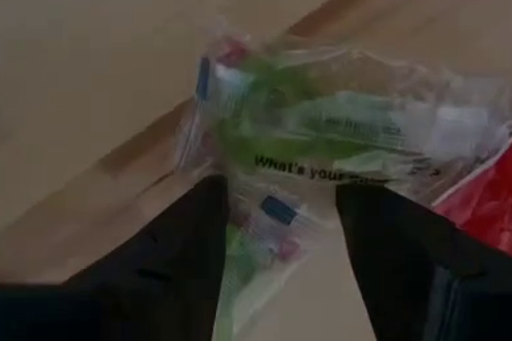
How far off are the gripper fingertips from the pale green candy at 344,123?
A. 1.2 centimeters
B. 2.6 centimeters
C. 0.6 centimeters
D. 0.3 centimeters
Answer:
B
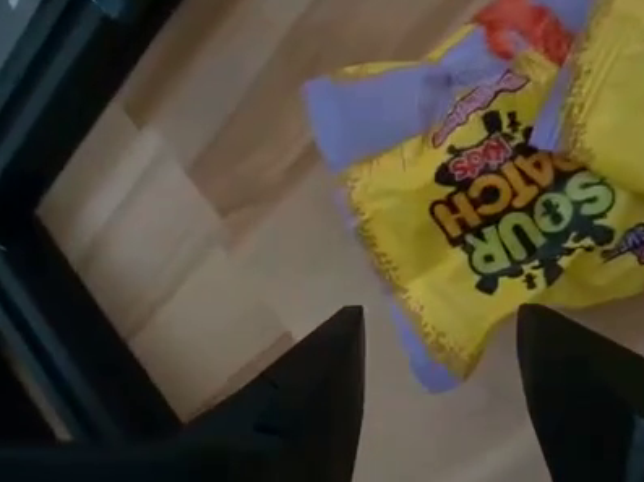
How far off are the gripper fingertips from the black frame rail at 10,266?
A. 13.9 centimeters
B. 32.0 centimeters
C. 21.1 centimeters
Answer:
A
